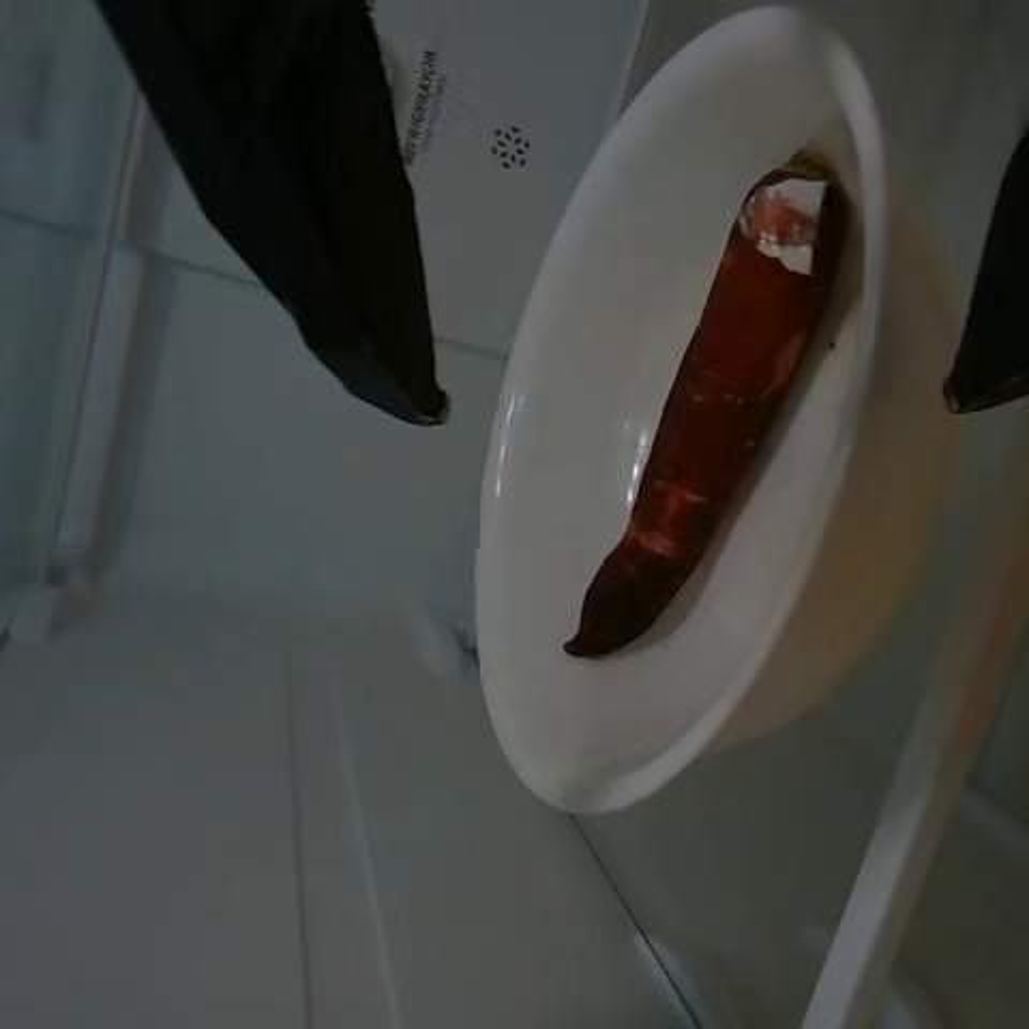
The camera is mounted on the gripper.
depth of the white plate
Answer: 20.7 centimetres
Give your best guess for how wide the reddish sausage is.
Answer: 2.4 centimetres
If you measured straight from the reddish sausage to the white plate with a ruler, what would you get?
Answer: 7.5 centimetres
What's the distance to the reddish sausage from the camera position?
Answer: 19.2 centimetres
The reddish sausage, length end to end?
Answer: 11.4 centimetres
